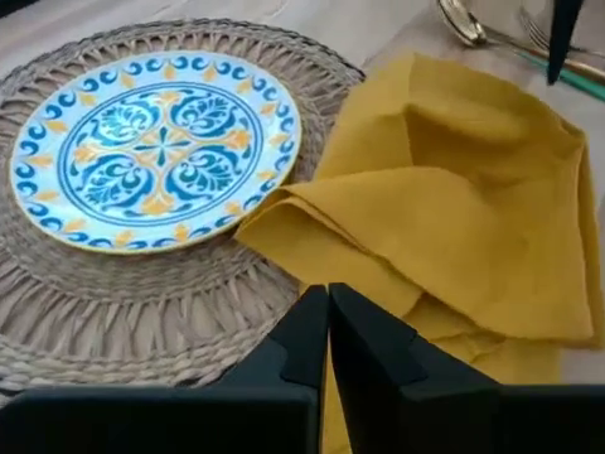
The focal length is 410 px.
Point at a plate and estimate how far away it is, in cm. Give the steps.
Pixel: (156, 145)
Opposite edges: (10, 180), (301, 122)
Apparent size = √((301 - 10)² + (180 - 122)²) = 297 px
True size ≈ 20.6 cm
Depth = focal length · true size / apparent size = 410 · 20.6 / 297 = 28.4 cm
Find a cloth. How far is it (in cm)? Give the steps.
Pixel: (440, 218)
Opposite edges: (328, 144), (598, 279)
Apparent size = √((598 - 328)² + (279 - 144)²) = 302 px
True size ≈ 16.8 cm
Depth = focal length · true size / apparent size = 410 · 16.8 / 302 = 22.8 cm
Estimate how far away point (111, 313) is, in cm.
24.3
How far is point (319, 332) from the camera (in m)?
0.07
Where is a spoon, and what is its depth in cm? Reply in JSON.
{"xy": [477, 35], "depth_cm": 38.9}
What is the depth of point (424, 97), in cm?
24.1
